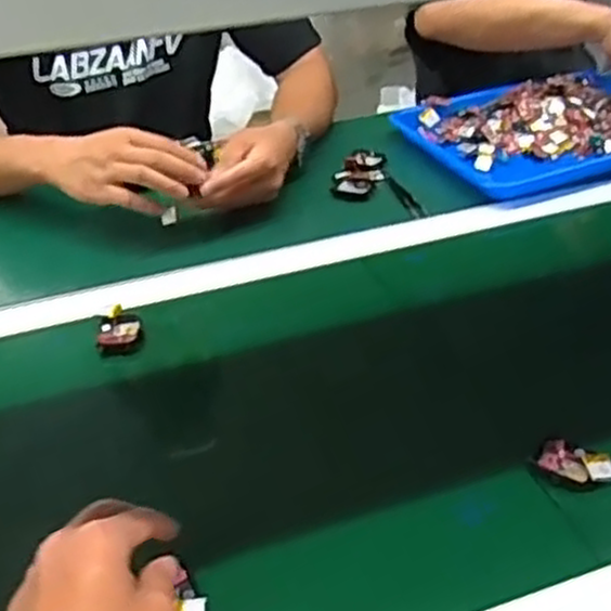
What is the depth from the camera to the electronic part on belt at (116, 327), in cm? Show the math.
Edges: (117, 303), (117, 356)
Physical span parallel to the image plane ≈ 4.6 cm
Span in pixels = 356 − 303 = 53 px
Focal length ≈ 820 px
Depth = focal length × physical span / span in pixels = 820 × 4.6 / 53 = 71.2 cm
